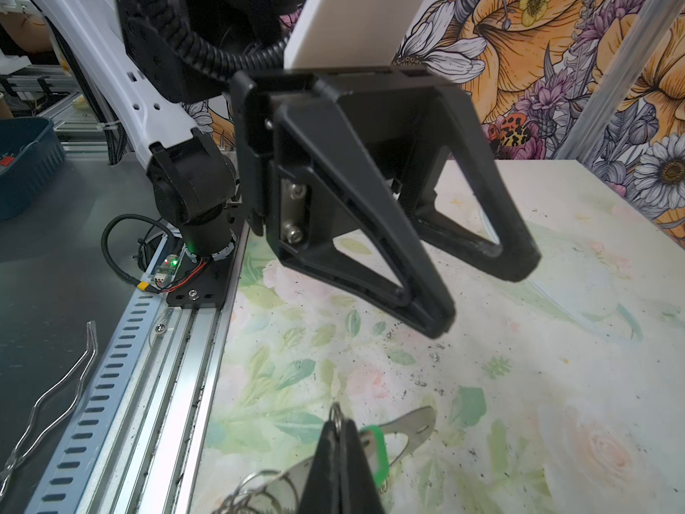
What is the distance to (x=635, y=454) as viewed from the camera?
0.888 ft

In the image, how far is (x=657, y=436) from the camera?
28.3 cm

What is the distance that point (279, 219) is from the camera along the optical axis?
11.6 cm

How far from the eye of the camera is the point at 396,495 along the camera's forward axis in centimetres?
24.0

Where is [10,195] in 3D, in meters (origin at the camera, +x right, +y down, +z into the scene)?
(-0.512, -0.089, 0.440)

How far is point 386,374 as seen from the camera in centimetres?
31.3

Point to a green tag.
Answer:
[374, 445]

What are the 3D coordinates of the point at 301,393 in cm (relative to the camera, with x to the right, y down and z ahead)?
(-4.4, 13.4, 29.6)

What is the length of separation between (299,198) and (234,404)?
256mm

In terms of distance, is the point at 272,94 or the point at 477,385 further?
the point at 477,385

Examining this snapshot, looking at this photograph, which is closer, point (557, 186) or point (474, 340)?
point (474, 340)

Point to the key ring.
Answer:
(413, 425)

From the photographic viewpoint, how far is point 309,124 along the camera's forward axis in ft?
0.306

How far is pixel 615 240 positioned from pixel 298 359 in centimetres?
55.5

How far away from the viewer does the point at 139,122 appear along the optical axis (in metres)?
0.296

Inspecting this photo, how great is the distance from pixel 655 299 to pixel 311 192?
54.7 cm

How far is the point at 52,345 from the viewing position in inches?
12.50

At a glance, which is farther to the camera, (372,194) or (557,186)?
(557,186)

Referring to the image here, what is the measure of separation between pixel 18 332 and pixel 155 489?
0.258 meters
